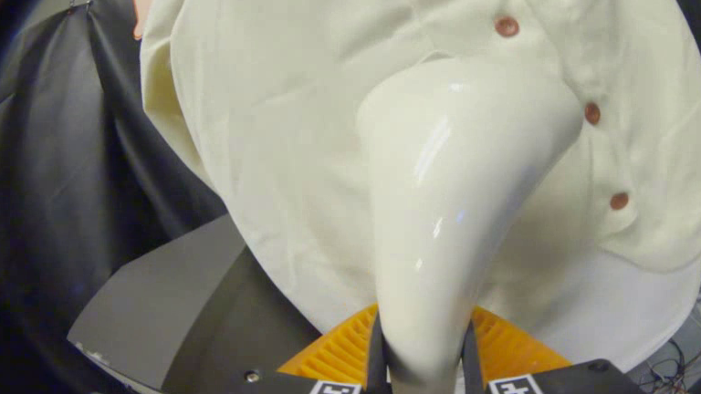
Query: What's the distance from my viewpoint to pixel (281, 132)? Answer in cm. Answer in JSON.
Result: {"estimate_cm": 18.5}
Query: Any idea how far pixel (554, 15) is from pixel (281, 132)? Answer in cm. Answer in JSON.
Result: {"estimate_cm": 18.6}
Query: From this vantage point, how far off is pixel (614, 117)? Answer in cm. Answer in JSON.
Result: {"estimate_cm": 12.6}
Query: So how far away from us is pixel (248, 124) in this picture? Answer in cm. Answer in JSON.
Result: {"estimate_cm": 19.3}
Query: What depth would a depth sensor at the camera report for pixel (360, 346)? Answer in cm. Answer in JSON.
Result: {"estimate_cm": 10.5}
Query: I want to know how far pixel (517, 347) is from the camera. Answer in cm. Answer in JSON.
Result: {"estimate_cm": 8.4}
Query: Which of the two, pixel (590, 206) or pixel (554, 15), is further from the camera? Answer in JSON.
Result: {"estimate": "pixel (590, 206)"}
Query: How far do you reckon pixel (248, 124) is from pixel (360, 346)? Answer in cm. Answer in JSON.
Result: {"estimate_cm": 16.7}
